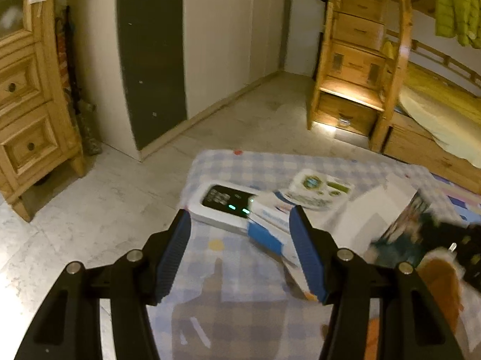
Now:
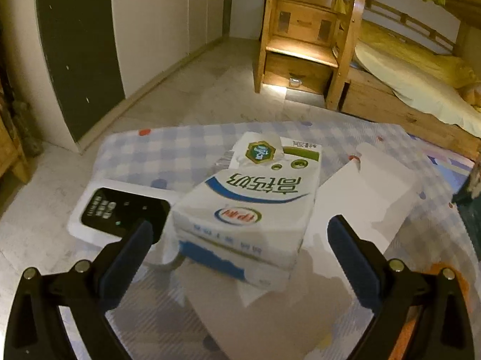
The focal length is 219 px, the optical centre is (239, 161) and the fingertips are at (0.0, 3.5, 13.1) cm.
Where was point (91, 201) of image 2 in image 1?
[209, 191]
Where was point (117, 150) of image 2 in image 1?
[216, 162]
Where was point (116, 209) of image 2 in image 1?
[230, 199]
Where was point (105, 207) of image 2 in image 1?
[221, 197]
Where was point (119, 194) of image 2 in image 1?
[231, 190]
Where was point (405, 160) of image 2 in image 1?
[425, 194]
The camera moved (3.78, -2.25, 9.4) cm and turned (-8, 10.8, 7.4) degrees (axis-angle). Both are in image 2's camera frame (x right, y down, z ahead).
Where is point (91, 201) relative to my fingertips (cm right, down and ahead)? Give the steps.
In image 1: (209, 191)
Lens distortion: too large to triangulate
Depth by eye ≈ 13.9 cm
Right of the camera ≈ -11.5 cm
Down from the camera ≈ 3.1 cm
Offset = (right, down, depth) - fingertips = (-11.5, 3.1, 13.9) - (0.0, 3.5, 13.1) = (-11.5, -0.4, 0.8) cm
Is that point where the fingertips would close? no
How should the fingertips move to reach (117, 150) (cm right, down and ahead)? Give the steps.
In image 1: (216, 162)
Lens distortion: too large to triangulate
Depth by eye ≈ 20.8 cm
Right of the camera ≈ -13.1 cm
Down from the camera ≈ -1.2 cm
Offset = (right, down, depth) - fingertips = (-13.1, -1.2, 20.8) - (0.0, 3.5, 13.1) = (-13.1, -4.7, 7.7) cm
Is that point where the fingertips would close? no
